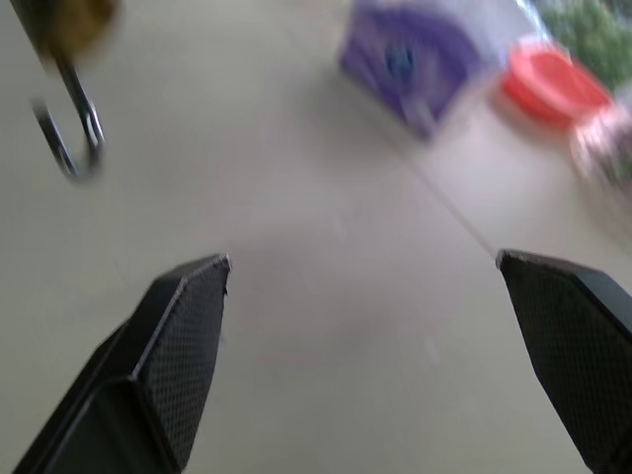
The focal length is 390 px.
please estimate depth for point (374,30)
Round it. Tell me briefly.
About 31 cm from the camera.
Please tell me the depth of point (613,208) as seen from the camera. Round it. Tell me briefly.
Approximately 36 cm.
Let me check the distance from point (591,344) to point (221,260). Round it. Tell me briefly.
The distance is about 8 cm.
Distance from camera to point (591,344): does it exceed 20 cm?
no
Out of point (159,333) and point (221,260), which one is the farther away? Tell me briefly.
That would be point (221,260).
